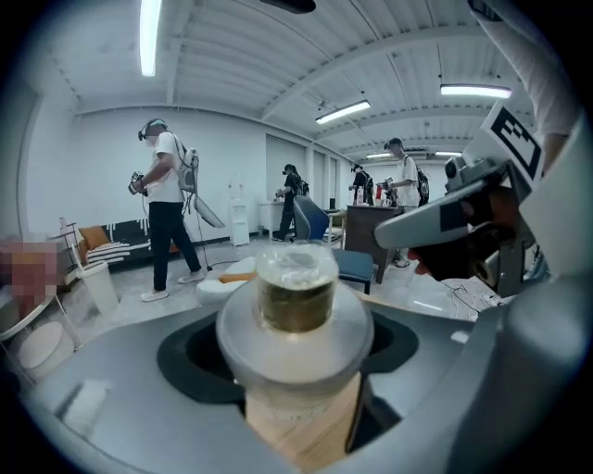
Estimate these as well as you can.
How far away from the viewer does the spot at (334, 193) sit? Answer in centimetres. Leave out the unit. 533.8
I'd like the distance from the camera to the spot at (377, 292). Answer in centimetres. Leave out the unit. 118.2
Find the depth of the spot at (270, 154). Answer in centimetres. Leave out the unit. 334.6
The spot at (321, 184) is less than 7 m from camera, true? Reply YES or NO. YES
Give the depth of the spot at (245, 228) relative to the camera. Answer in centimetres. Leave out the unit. 260.6
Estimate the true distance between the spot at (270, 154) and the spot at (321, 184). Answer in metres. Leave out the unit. 2.219
